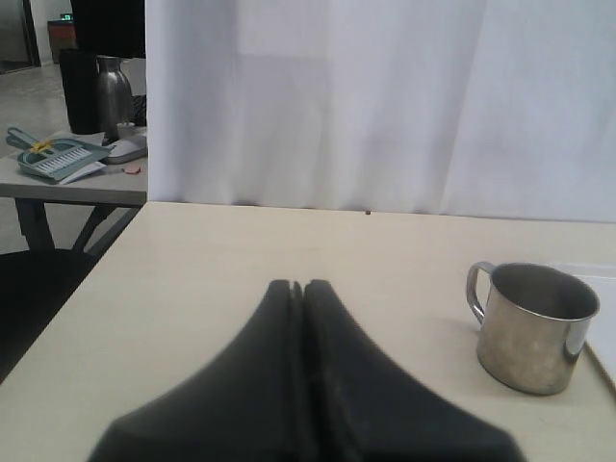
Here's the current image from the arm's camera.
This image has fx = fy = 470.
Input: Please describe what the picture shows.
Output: The picture shows a metal mug on a light-coloured tabletop in front of a white curtain-like sheet, with a dark gripper in the foreground and further items on a grey surface in the background.
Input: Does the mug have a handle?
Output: Yes, the mug has a handle.
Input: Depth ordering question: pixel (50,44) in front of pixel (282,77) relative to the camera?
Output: no
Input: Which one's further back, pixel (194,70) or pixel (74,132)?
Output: pixel (74,132)
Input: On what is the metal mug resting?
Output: The metal mug is resting on a light-coloured tabletop.
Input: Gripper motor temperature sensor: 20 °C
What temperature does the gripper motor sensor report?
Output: The gripper motor sensor reports a temperature of 20 °C.
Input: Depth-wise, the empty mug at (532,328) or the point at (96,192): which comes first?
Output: empty mug
